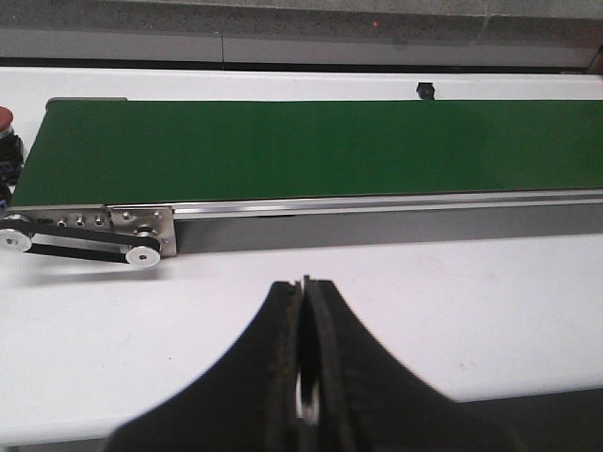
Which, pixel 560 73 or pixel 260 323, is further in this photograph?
pixel 560 73

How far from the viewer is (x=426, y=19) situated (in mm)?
643

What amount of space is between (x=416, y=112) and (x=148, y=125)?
0.287 meters

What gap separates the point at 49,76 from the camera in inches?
24.33

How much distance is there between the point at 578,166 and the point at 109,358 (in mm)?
471

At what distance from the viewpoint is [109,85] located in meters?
0.617

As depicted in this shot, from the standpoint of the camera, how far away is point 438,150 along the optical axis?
1.551ft

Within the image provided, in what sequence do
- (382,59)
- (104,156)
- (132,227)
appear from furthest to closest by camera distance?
(382,59) → (104,156) → (132,227)

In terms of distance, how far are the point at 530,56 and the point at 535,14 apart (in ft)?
0.245

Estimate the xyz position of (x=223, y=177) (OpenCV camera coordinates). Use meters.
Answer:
(-0.071, -0.025, 0.419)

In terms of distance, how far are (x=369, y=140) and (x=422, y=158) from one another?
2.20 inches

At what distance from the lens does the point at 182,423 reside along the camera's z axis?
0.199 feet

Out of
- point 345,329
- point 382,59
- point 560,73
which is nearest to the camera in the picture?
point 345,329

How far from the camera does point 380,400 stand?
67 mm

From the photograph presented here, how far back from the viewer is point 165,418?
0.062 metres

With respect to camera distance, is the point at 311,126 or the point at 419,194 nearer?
the point at 419,194

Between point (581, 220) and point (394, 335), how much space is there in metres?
0.275

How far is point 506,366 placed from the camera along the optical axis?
1.285ft

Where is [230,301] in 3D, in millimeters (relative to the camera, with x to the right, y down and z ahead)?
(-64, 86, 411)

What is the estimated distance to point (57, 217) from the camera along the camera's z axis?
0.378 meters

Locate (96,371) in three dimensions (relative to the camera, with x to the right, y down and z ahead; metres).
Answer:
(-0.158, 0.128, 0.359)

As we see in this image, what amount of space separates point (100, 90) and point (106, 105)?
153 millimetres

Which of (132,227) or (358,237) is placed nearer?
(132,227)
